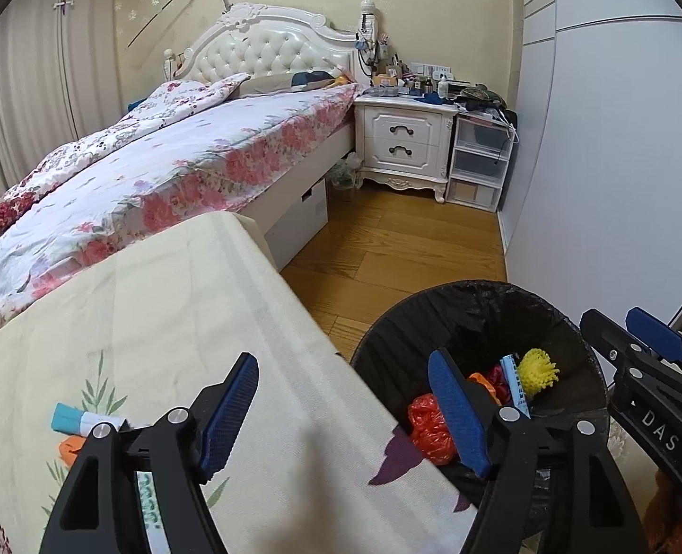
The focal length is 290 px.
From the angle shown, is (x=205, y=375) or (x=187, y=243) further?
(x=187, y=243)

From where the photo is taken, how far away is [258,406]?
0.15 m

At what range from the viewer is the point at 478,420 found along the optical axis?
0.229ft

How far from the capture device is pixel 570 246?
0.56 metres

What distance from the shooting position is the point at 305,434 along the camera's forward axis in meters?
0.13

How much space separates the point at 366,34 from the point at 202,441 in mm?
1949

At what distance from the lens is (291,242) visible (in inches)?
45.94

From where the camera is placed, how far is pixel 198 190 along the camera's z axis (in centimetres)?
60.0

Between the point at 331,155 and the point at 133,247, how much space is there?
3.799ft

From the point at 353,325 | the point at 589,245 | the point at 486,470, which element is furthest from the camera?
the point at 353,325

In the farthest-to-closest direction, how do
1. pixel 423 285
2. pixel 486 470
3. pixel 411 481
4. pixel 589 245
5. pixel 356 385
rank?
pixel 423 285
pixel 589 245
pixel 356 385
pixel 411 481
pixel 486 470

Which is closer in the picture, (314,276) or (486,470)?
(486,470)

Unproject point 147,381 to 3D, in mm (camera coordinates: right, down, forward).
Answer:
(-130, 69, 154)

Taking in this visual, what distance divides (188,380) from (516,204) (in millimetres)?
1377

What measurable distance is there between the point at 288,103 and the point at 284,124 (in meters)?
0.29

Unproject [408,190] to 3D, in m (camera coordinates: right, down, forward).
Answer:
(0.401, -0.514, 1.639)

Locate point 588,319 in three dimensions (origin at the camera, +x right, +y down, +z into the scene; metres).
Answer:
(0.136, 0.022, 0.115)

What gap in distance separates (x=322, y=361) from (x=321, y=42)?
6.555 ft

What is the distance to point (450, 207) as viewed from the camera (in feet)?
4.98

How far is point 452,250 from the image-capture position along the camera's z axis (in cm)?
124.2

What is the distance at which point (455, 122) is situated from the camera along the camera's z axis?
1.26 metres

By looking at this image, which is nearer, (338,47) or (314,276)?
(314,276)

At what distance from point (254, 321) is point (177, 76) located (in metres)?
2.78
